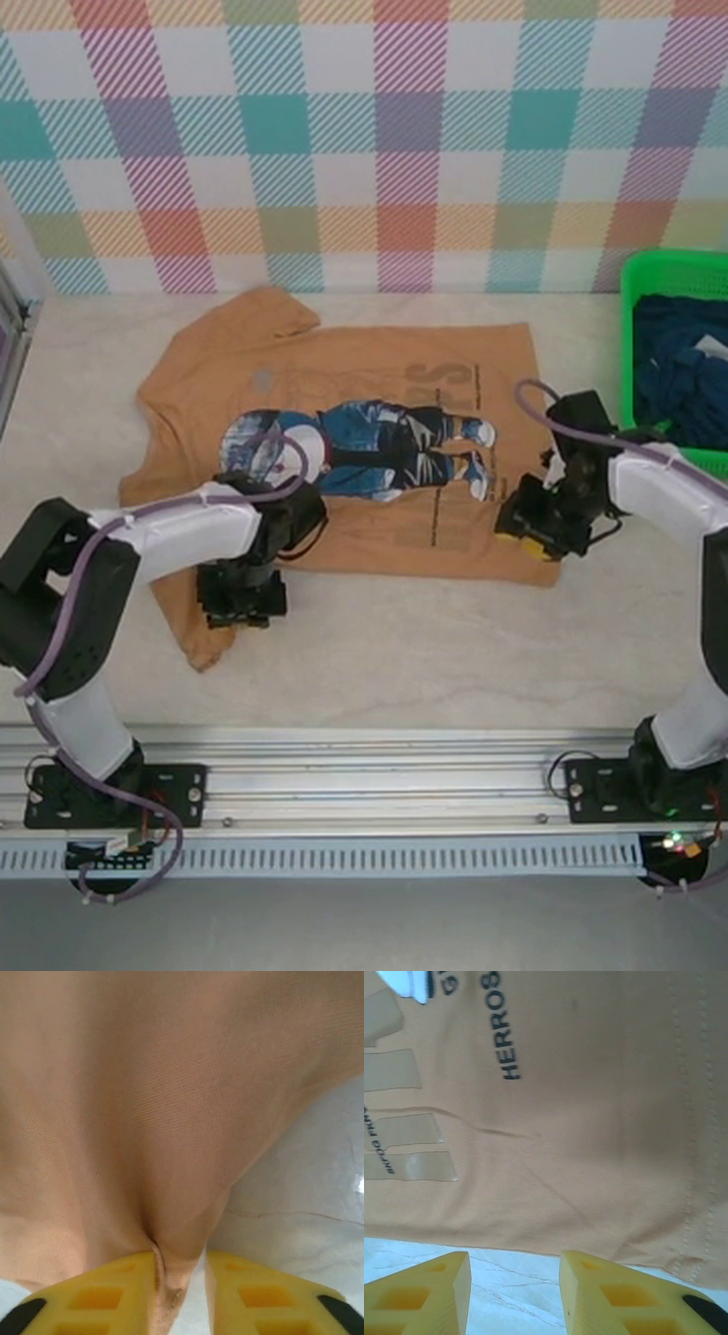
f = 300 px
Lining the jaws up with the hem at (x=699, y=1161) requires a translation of 0.062 meters to the right and 0.026 meters up.
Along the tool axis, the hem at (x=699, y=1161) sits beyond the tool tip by 0.021 meters.
